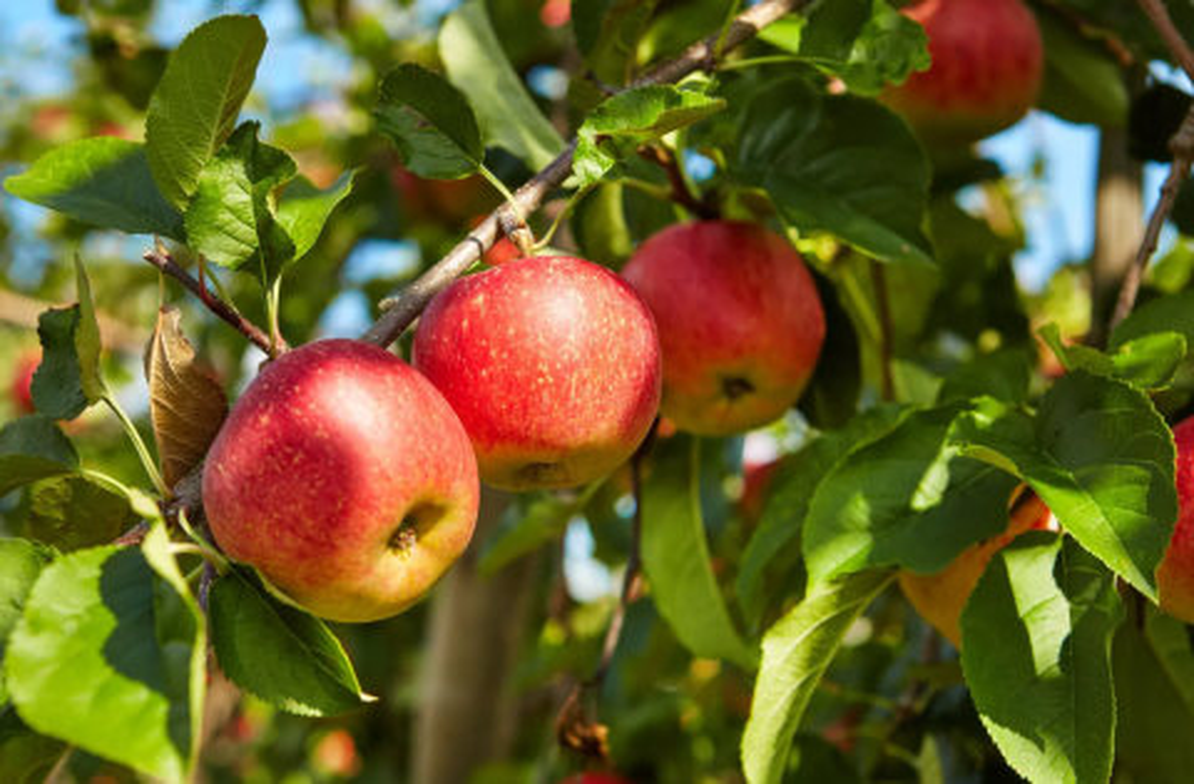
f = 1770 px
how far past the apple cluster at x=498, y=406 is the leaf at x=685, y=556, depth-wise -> 0.20 metres
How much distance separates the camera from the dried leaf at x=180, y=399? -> 0.47 metres
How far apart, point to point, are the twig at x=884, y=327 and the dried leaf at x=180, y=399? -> 0.34 metres
